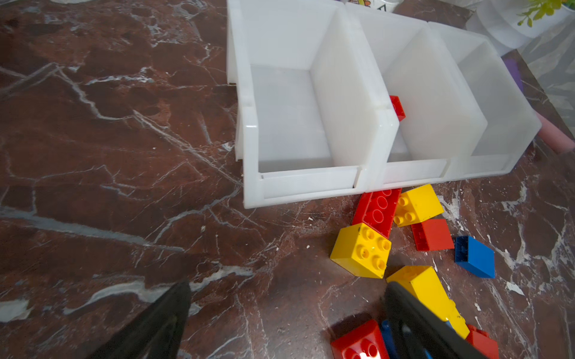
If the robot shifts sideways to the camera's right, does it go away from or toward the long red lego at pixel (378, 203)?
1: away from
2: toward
2
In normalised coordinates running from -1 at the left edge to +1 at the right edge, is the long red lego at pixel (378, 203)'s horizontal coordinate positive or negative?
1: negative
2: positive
2
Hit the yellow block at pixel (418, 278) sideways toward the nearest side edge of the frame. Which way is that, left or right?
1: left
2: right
2
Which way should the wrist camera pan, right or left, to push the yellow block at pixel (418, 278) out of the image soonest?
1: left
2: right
1
